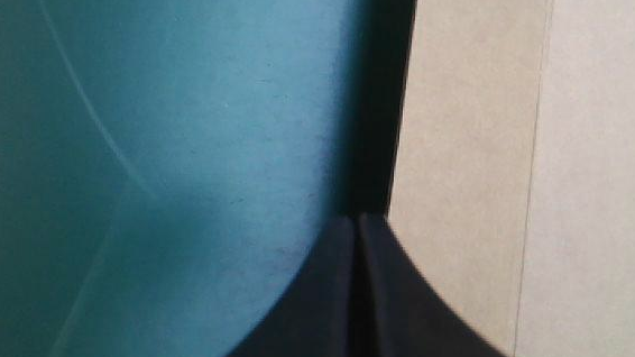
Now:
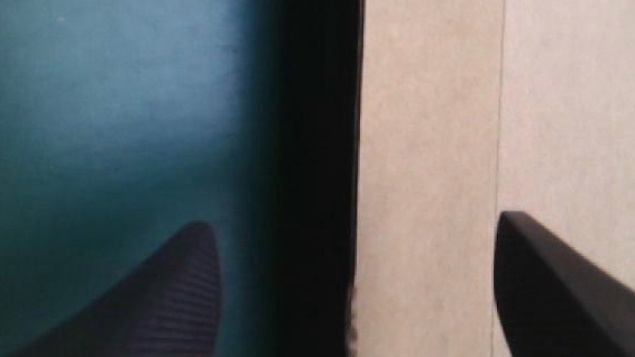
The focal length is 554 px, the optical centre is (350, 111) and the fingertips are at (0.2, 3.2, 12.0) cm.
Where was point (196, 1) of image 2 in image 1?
[304, 105]
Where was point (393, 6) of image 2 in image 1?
[424, 118]
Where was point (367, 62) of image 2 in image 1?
[401, 150]
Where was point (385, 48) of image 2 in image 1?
[416, 145]
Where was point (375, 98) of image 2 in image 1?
[405, 176]
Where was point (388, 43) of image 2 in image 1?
[419, 142]
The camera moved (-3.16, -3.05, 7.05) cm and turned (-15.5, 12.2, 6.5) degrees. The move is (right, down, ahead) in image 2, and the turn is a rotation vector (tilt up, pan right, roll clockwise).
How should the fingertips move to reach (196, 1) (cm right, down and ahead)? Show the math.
In image 1: (304, 105)
Lens distortion: small
Corrected for the turn = (304, 105) rotated by (15.5, -12.2, -6.5) degrees = (167, -40)
Disparity in y = -40 - 1 = -41 px
Pixels from centre = -40 - 111 = -151 px
Depth = (focal length * move down - pixels from centre * move ahead) / disparity = (554 * (-3.05) - (-151) * 7.05) / (-41) = (-1689.7 - (-1064.55)) / (-41) = -625.15 / (-41) = 15.2 cm
Right of the camera = (x - centre x) * depth / focal length = (196 - 350) * 15.2 / 554 = -4.2 cm
Down from the camera = (y - centre y) * depth / focal length = (1 - 111) * 15.2 / 554 = -3.0 cm
From the fingertips = (right, down, depth) - fingertips = (-4.2, -3.0, 15.2) - (0.2, 3.2, 12.0) = (-4.4, -6.2, 3.2) cm
Is that point where the fingertips would close? no
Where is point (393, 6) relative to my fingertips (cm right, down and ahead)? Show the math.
In image 1: (424, 118)
Lens distortion: small
Corrected for the turn = (424, 118) rotated by (15.5, -12.2, -6.5) degrees = (297, -37)
Disparity in x = 297 - 393 = -96 px
Pixels from centre = 297 - 350 = -53 px
Depth = (focal length * move right - pixels from centre * move ahead) / disparity = (554 * (-3.16) - (-53) * 7.05) / (-96) = (-1750.64 - (-373.65)) / (-96) = -1376.99 / (-96) = 14.3 cm
Right of the camera = (x - centre x) * depth / focal length = (393 - 350) * 14.3 / 554 = 1.1 cm
Down from the camera = (y - centre y) * depth / focal length = (6 - 111) * 14.3 / 554 = -2.7 cm
From the fingertips = (right, down, depth) - fingertips = (1.1, -2.7, 14.3) - (0.2, 3.2, 12.0) = (0.9, -5.9, 2.3) cm
Is that point where the fingertips would close? no
